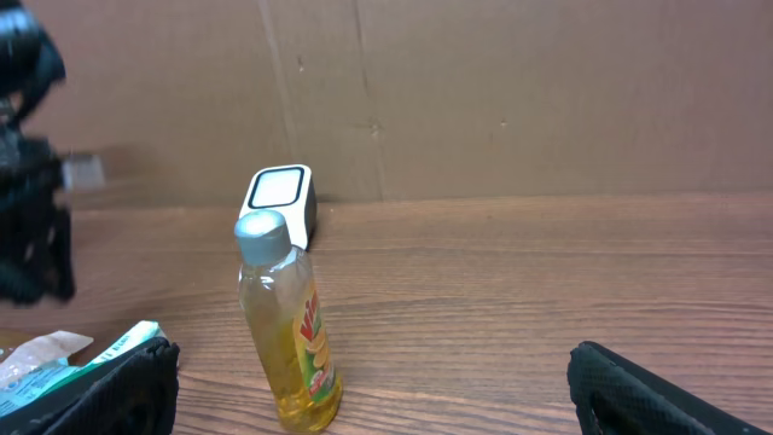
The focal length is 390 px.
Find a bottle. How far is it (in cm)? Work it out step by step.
Pixel: (278, 289)
Opposite edges: (251, 330), (320, 312)
Size in pixels = √((320 − 251)² + (330 − 312)²) = 71 px
Physical size ≈ 4.5 cm
Distance = focal length × physical size / size in pixels = 390 × 4.5 / 71 = 24.7 cm
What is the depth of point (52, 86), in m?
0.30
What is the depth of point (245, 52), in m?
0.60
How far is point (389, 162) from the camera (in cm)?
62.8
